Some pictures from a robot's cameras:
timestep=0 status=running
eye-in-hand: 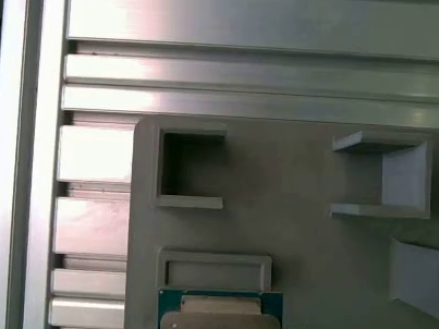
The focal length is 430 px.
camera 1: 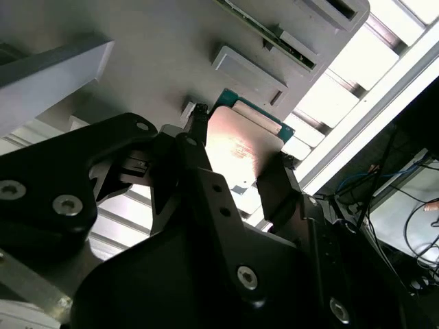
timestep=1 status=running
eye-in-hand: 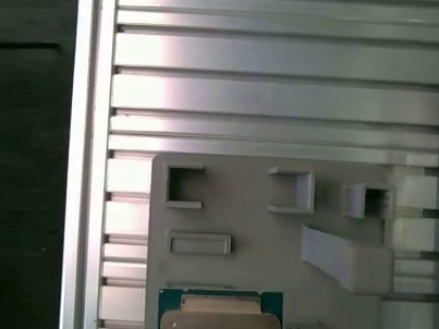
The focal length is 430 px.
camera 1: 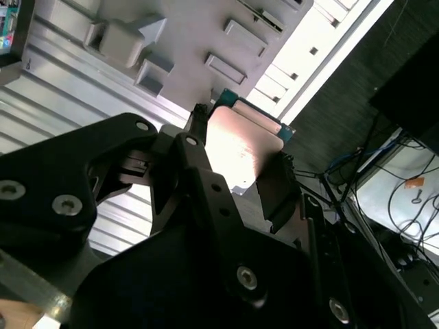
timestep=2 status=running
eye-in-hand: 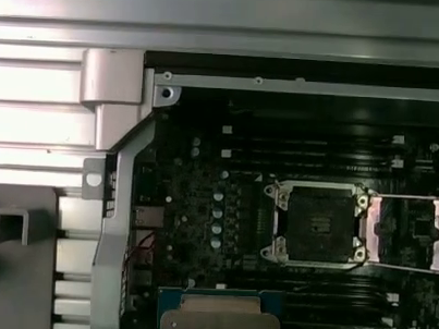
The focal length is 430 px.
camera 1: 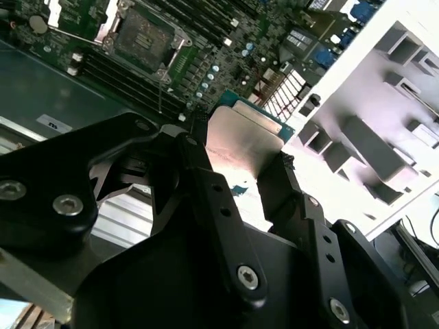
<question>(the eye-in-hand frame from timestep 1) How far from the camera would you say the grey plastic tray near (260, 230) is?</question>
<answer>Roughly 0.400 meters from the viewpoint.</answer>
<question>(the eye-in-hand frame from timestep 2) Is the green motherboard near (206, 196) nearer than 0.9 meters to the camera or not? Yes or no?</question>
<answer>Yes.</answer>
